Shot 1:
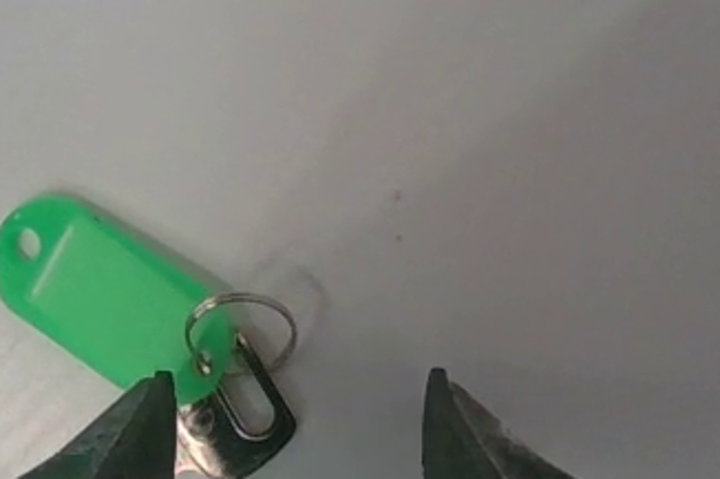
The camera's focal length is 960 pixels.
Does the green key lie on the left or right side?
Left.
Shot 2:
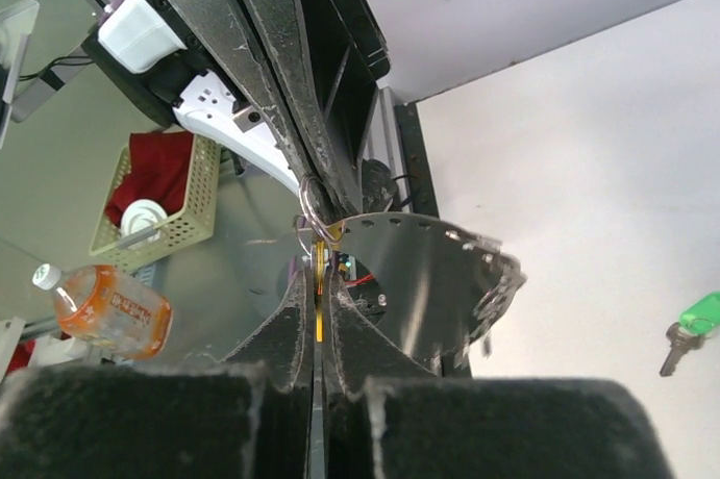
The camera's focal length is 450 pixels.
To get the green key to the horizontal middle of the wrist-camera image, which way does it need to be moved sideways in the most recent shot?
Left.
